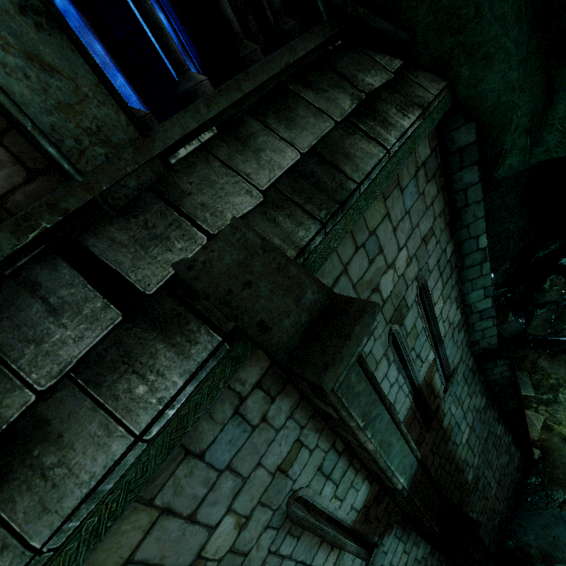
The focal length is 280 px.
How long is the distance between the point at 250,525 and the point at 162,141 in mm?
3585

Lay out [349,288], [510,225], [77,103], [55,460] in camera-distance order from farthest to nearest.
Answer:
1. [510,225]
2. [349,288]
3. [77,103]
4. [55,460]

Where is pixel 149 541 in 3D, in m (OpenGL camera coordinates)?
(-0.98, -1.90, -2.08)

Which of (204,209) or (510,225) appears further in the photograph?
(510,225)

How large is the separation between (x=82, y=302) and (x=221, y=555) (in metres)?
2.57

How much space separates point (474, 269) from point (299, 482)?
16.1 ft

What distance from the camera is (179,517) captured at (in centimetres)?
221

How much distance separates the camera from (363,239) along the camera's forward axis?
3279mm

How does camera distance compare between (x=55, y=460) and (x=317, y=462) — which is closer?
(x=55, y=460)

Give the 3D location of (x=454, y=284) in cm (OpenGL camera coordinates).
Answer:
(330, -3, -546)

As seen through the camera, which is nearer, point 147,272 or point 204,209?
point 147,272

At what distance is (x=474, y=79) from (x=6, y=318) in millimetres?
5219

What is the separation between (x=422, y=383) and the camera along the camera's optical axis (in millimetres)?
5109

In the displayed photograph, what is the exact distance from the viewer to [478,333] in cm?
659

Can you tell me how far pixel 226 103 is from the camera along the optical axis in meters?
2.56

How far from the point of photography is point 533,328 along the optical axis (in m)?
13.2

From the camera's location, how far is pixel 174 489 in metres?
2.15

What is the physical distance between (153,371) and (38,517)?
863 millimetres

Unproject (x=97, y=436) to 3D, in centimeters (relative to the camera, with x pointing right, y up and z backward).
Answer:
(-108, -89, -165)

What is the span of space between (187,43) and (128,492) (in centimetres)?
637

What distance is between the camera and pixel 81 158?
6.44 ft

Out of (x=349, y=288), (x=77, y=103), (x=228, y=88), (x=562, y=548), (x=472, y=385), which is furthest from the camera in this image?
(x=562, y=548)

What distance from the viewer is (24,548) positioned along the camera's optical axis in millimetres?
1429
